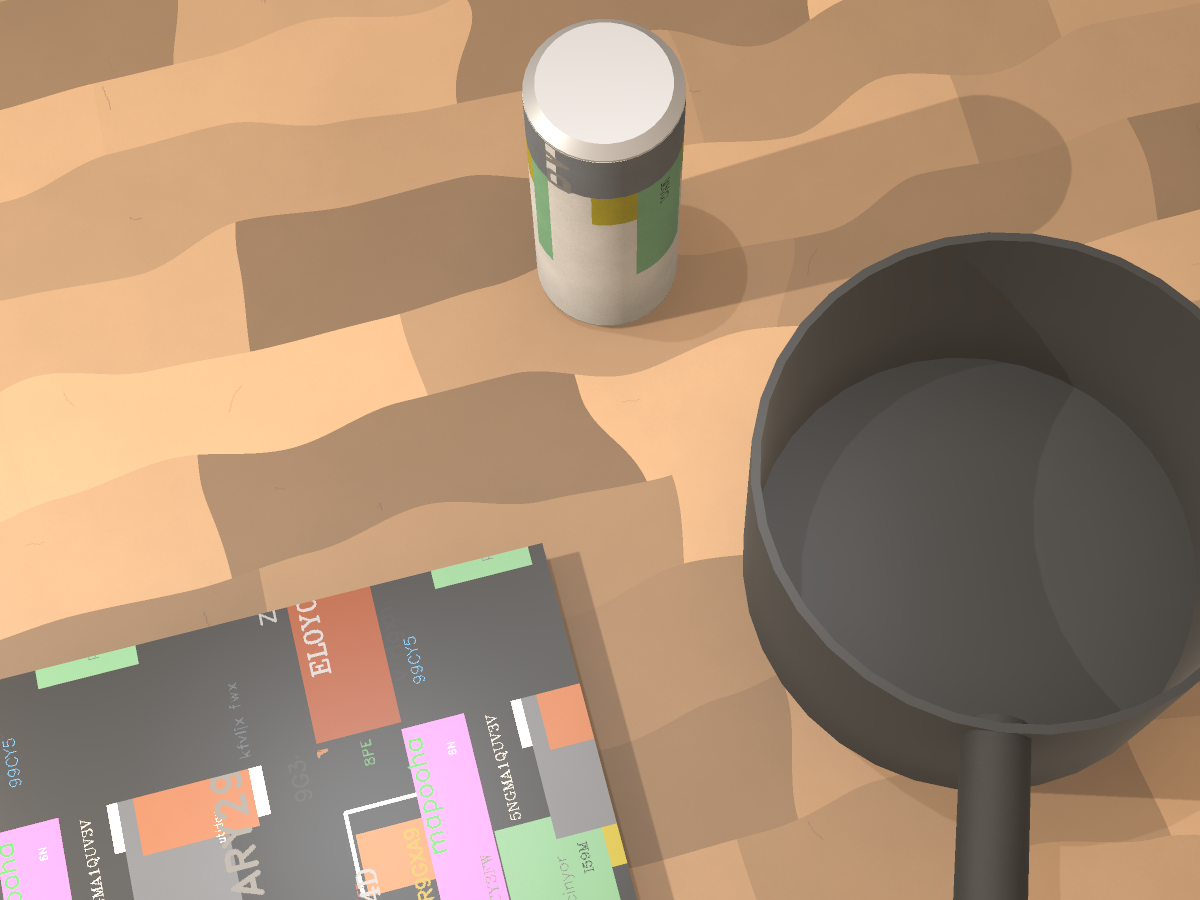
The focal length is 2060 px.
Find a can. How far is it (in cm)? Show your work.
Pixel: (605, 168)
Edges: (529, 172), (681, 172)
Apparent span = 681 − 529 = 152 px
Real span ≈ 5.1 cm
Depth = focal length × real span ÷ apparent span = 2060 × 5.1 ÷ 152 = 69.1 cm
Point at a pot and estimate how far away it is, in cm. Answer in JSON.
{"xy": [982, 521], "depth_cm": 74.2}
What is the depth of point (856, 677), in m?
0.634
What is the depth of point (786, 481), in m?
0.749
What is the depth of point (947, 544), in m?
0.739
